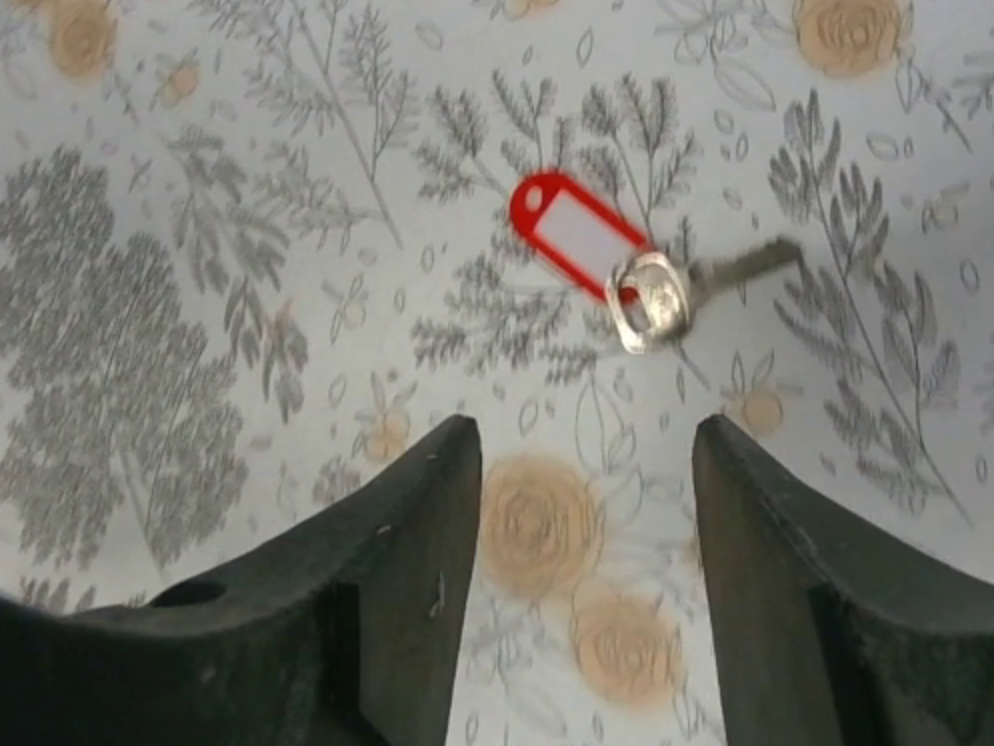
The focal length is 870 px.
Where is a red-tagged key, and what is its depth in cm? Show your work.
Location: (567, 225)
Endpoints: (520, 186), (616, 265)
Size in the image = sqrt((616 - 520)^2 + (265 - 186)^2) = 124 px
Physical size: about 3.7 cm
Depth = focal length * physical size / size in the image = 870 * 3.7 / 124 = 26.0 cm
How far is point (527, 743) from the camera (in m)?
0.24
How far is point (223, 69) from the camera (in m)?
0.29
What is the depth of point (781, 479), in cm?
11.2
